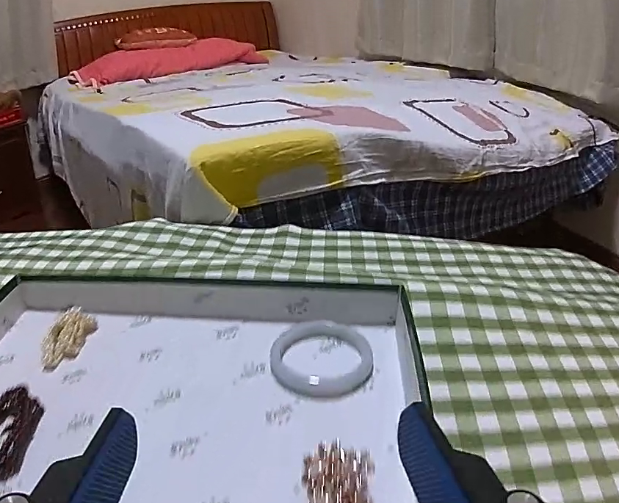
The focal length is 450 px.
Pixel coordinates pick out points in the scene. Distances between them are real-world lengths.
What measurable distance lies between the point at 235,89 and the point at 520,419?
102.8cm

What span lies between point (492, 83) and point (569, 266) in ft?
4.196

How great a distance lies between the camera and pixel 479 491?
0.249 feet

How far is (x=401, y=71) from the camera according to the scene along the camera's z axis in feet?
5.467

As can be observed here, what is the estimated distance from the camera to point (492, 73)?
1.620 m

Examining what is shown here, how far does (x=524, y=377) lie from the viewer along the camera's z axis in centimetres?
28.7

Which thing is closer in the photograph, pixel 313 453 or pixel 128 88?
pixel 313 453

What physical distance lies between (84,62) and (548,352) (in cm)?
253.1

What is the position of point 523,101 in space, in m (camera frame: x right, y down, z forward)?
(0.673, -0.478, 1.239)

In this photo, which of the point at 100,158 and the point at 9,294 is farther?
the point at 100,158

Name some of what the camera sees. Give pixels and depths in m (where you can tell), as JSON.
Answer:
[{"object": "shallow white tray", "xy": [206, 291], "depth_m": 0.336}, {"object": "white bangle", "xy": [321, 361]}, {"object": "round table", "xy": [610, 385], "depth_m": 0.274}]

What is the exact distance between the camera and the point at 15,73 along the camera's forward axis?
1.859 m

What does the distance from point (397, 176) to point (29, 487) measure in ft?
2.159

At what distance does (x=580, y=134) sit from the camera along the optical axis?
112.0 centimetres

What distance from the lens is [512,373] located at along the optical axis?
0.292 meters

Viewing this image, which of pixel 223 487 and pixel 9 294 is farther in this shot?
pixel 9 294

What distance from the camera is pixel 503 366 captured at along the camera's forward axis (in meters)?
0.299

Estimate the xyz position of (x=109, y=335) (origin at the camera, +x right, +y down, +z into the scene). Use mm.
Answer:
(-156, 64, 321)
